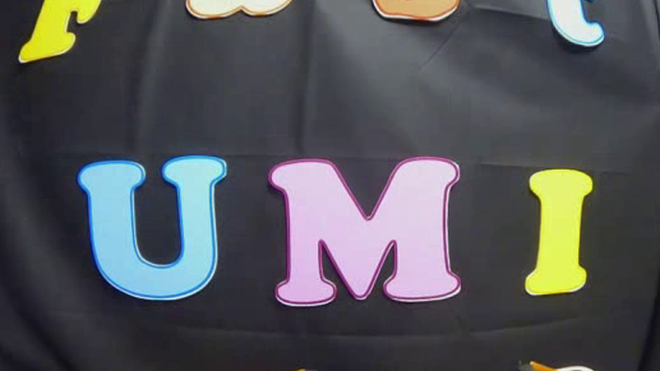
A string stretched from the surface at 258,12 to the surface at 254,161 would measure 371 mm.
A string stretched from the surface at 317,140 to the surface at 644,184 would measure 773 mm.
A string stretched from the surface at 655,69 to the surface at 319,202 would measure 943 mm.
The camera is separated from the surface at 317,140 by 809 mm.
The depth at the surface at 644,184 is 796 mm.
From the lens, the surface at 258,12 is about 825 mm away.
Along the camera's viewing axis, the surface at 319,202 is 797 mm out.
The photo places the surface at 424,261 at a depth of 787 mm.
